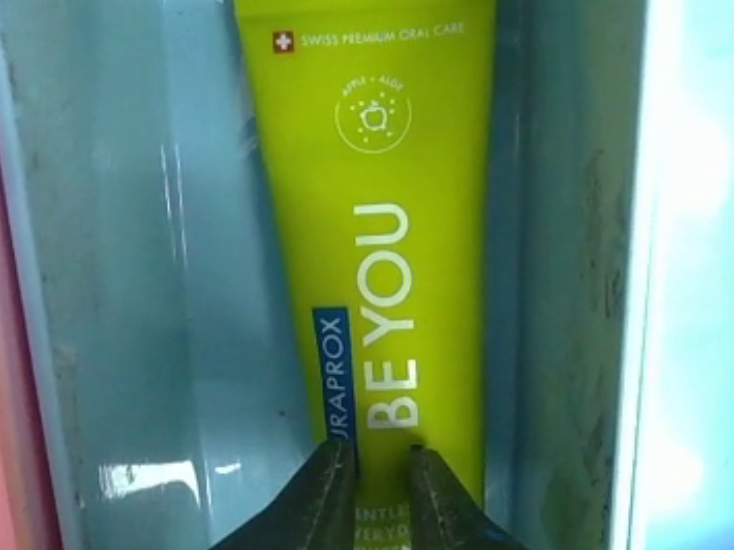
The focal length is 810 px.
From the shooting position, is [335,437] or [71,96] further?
[335,437]

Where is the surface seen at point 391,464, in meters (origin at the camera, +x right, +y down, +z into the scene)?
(0.005, 0.035, 0.146)

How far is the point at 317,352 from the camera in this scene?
14.8 centimetres

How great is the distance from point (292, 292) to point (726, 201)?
3.56 inches

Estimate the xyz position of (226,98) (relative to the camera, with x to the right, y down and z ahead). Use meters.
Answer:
(-0.026, -0.033, 0.158)

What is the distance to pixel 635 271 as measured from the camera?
0.315 ft

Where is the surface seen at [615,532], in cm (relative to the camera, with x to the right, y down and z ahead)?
(3.3, 3.4, 10.2)

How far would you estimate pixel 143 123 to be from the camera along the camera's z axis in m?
0.14

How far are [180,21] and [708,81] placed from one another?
10.1 centimetres

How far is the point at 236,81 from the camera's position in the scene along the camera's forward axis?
157 mm

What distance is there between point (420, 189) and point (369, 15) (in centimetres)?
3.0

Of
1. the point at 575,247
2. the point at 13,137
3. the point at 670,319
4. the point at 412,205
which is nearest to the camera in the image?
the point at 13,137

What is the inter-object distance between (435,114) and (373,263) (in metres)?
0.03

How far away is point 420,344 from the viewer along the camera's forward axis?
0.472 feet

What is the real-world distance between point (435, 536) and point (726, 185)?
10.7cm

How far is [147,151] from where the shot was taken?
0.474 feet

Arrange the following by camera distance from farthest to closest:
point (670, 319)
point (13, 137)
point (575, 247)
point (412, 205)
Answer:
point (670, 319) > point (412, 205) > point (575, 247) > point (13, 137)

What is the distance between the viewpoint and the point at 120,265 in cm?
12.6

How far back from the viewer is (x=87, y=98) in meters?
0.12

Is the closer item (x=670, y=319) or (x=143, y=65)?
(x=143, y=65)

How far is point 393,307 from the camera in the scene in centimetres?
14.3

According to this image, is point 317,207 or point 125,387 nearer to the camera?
point 125,387

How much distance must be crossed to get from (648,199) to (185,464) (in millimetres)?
103
